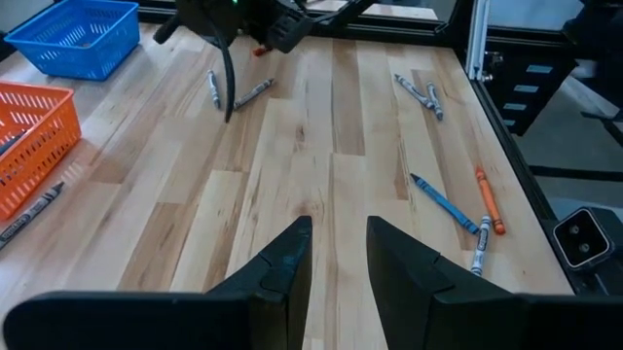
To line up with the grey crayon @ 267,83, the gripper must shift left.
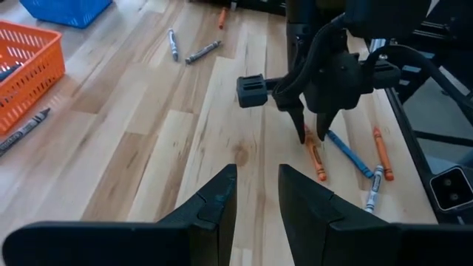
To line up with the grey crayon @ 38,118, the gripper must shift left.
